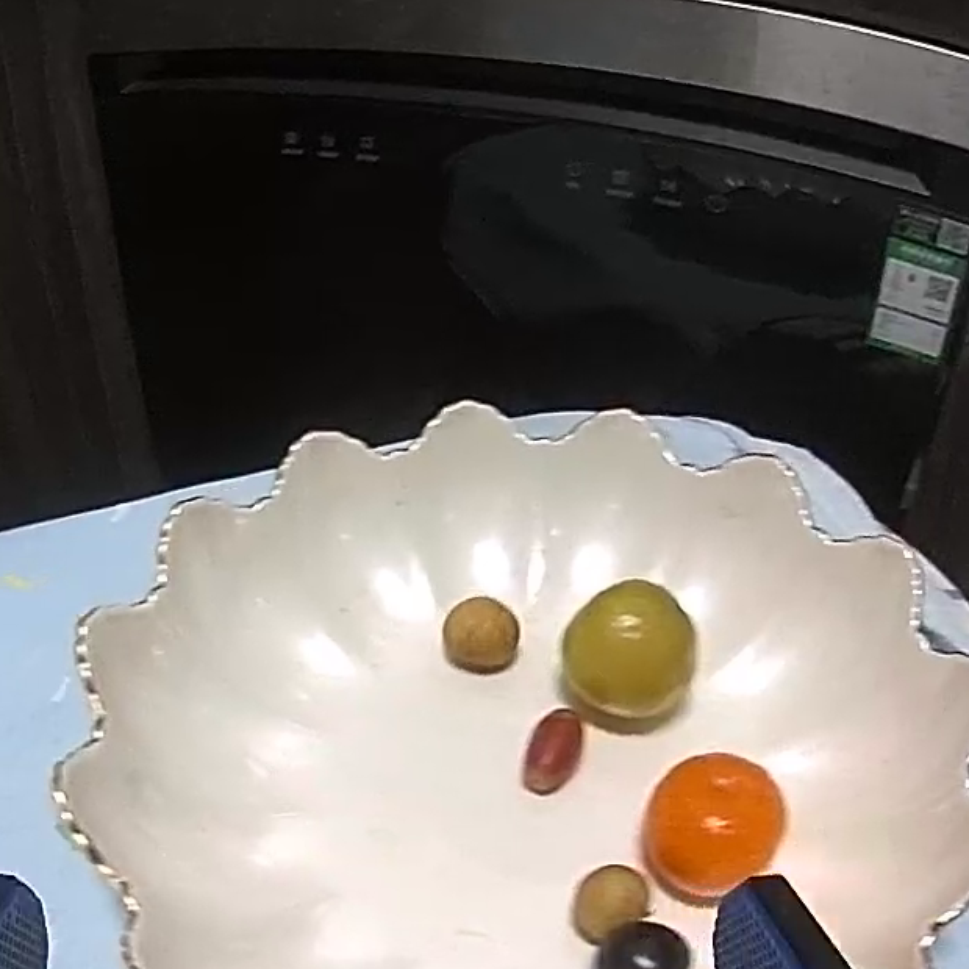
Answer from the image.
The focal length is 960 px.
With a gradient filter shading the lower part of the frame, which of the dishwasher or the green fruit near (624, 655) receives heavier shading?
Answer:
The green fruit.
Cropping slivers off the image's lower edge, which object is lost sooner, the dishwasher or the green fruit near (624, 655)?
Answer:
The green fruit.
